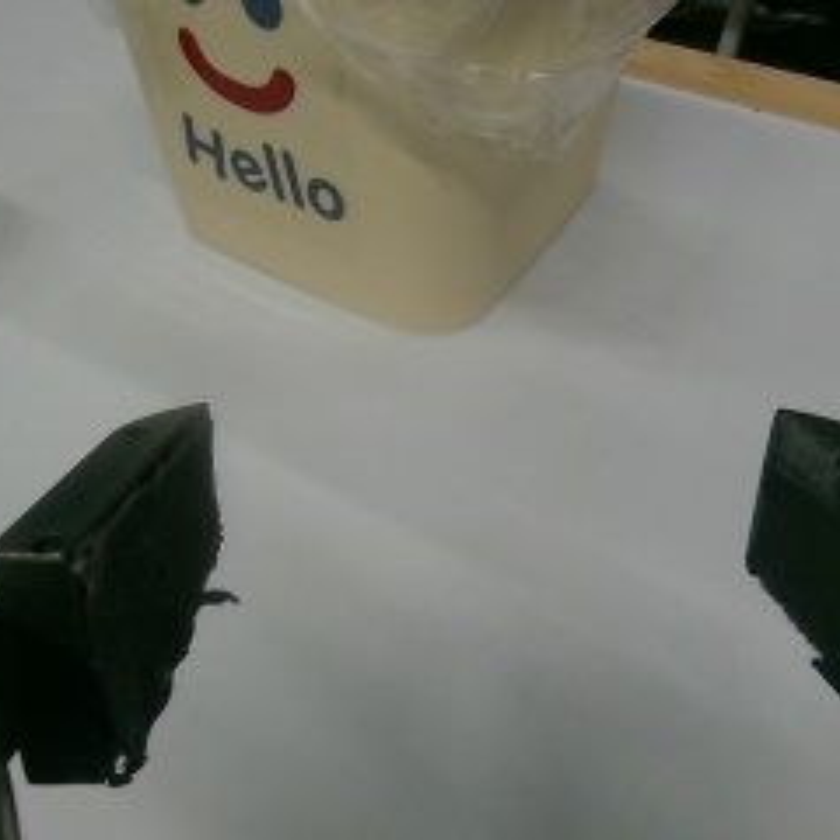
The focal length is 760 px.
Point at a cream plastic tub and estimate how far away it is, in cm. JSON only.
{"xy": [379, 208], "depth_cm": 23.6}
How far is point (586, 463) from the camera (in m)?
0.241
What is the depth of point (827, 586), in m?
0.083
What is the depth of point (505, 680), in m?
0.196
